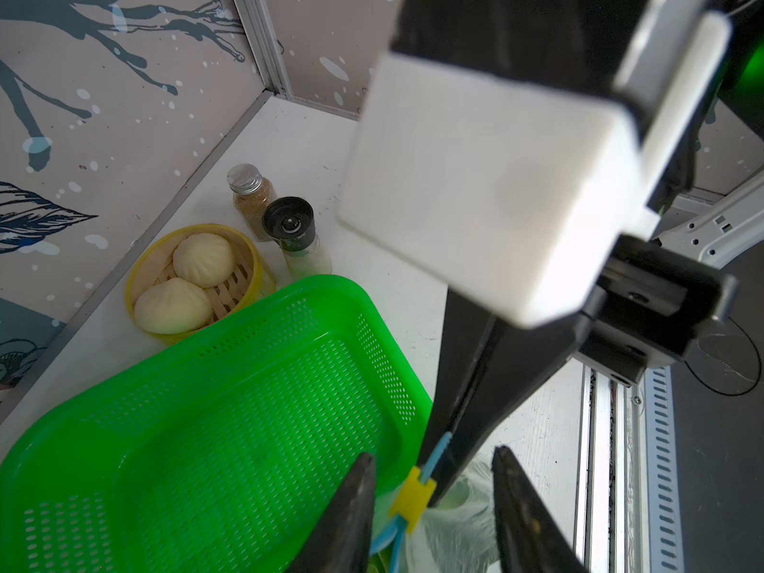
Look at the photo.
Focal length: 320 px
the empty bright-green perforated plastic basket near (252, 407) left-right relation to gripper: left
jaws-to-small yellow plastic slider near (414, 497) translation: left by 5 millimeters, then down by 21 millimeters, then forward by 3 millimeters
distance from camera to the empty bright-green perforated plastic basket near (252, 407): 417 millimeters
